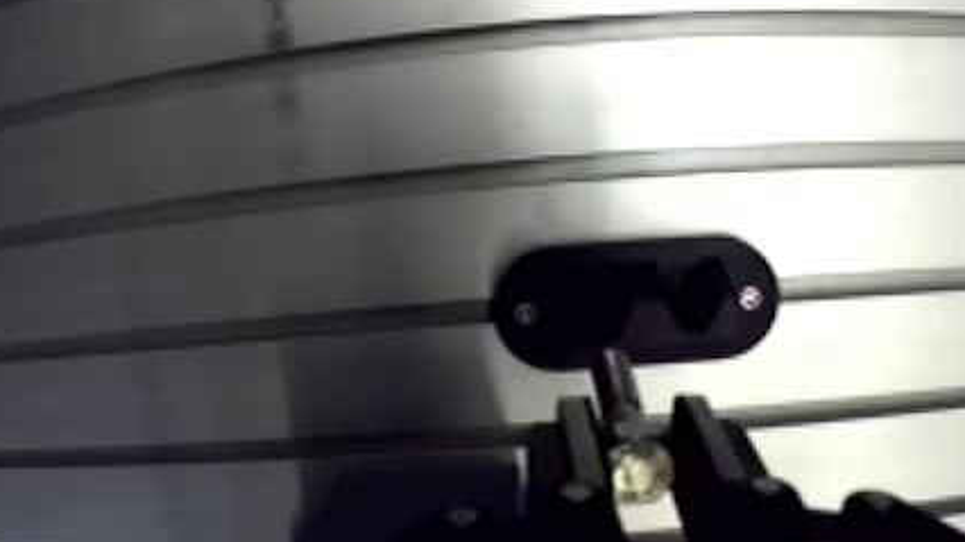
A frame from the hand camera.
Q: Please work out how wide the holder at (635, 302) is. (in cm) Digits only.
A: 4.5
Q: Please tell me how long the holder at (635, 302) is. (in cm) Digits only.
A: 10.7
